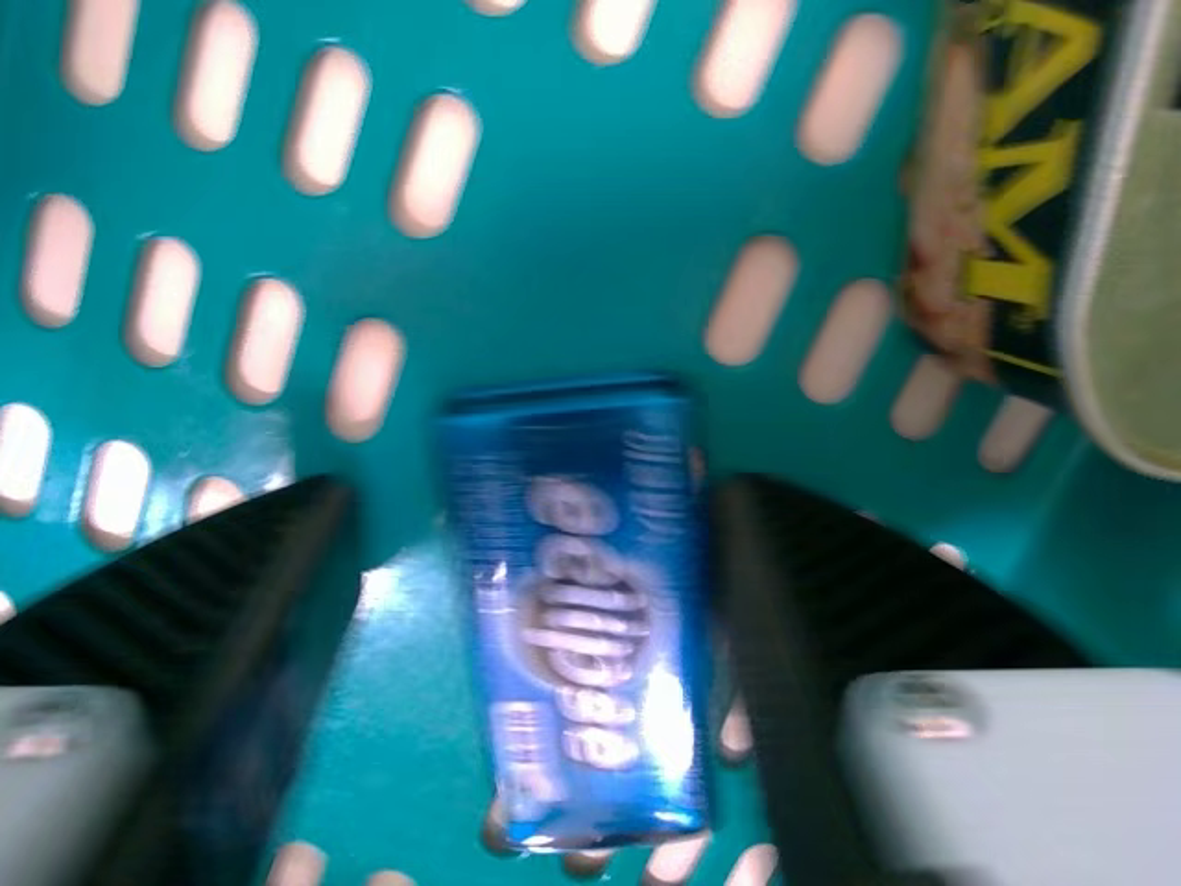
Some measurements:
To grasp the blue box, what opening width is needed?
A: 0.078 m
B: 0.040 m
C: 0.154 m
B

How far does the blue box lie from the point of view of this shot?
A: 0.030 m
B: 0.060 m
C: 0.120 m
C

How long is the blue box please?
A: 0.186 m
B: 0.085 m
B

